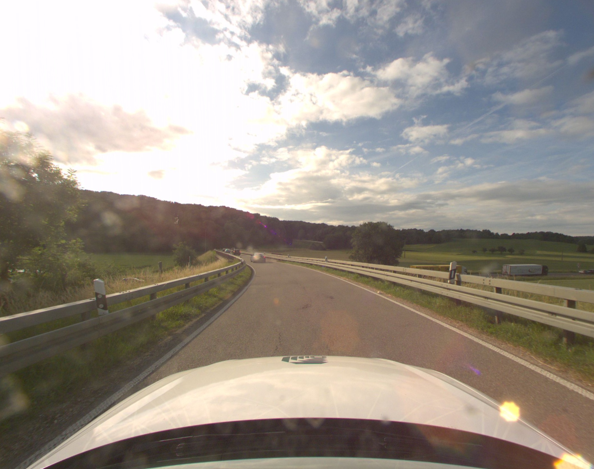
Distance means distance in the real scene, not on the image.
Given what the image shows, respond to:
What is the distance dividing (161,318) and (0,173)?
776cm

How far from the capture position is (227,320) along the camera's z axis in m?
6.52

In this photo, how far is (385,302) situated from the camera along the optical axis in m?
7.79

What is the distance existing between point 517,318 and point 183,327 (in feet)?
22.0

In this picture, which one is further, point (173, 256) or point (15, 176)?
point (173, 256)

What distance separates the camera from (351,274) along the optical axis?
50.3 ft

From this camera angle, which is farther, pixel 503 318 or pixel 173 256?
pixel 173 256

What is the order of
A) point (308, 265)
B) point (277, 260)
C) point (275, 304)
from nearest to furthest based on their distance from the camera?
point (275, 304) < point (308, 265) < point (277, 260)

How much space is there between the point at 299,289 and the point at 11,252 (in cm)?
1006

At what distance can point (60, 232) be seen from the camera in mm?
11185

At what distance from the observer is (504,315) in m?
5.21

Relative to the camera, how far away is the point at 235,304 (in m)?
8.44

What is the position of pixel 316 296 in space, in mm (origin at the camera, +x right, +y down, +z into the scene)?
(721, 2153, 9380)

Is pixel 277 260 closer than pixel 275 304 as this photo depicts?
No

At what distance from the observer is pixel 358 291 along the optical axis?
1020 cm

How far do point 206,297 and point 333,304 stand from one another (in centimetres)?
432

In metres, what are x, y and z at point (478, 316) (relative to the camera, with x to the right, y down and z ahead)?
(3.68, 1.63, 5.36)

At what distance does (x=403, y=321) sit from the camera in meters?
5.57

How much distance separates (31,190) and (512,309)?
13.5 meters

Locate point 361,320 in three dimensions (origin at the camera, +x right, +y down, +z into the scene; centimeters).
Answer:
(143, 188, 590)

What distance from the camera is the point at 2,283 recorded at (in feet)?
28.1

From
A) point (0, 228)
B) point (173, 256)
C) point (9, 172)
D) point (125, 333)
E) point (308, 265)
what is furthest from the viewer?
point (173, 256)

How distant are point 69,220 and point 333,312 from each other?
12.2 meters
